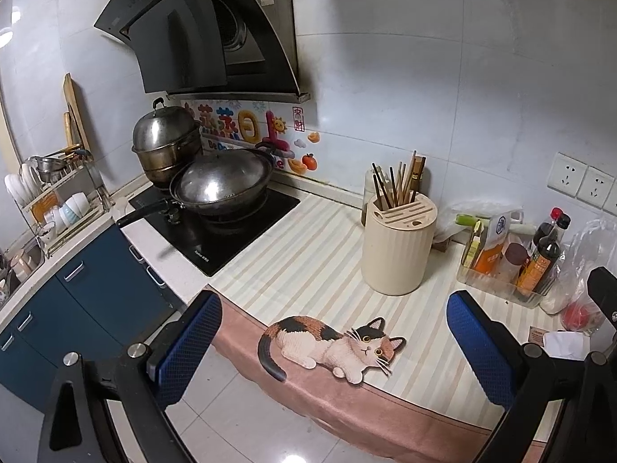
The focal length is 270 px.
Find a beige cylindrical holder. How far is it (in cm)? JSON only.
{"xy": [398, 236], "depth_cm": 49.6}
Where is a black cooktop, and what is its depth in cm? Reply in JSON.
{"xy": [210, 244], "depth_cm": 75.4}
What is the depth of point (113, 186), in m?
0.975
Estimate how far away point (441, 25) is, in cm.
45.1
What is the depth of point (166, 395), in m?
0.061
